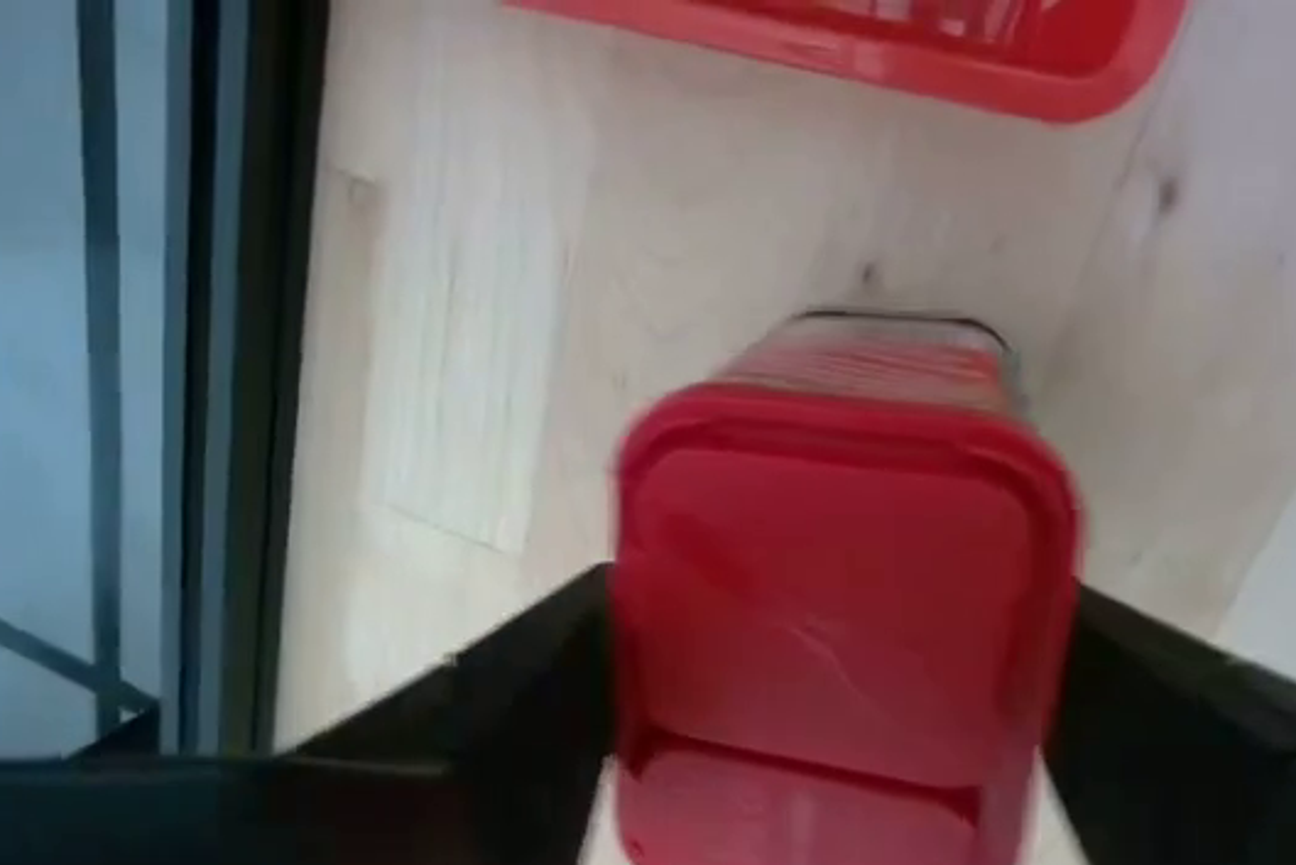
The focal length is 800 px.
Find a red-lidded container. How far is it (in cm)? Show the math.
Position in the image: (843, 577)
Edge pixels: (613, 596), (1074, 596)
Size in pixels = 1074 - 613 = 461 px
Physical size ≈ 4.4 cm
Depth = focal length · physical size / size in pixels = 800 · 4.4 / 461 = 7.6 cm
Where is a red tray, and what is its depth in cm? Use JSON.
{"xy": [1047, 60], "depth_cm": 8.2}
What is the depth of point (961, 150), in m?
0.135
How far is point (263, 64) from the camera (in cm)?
15.9
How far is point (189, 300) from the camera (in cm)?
17.4
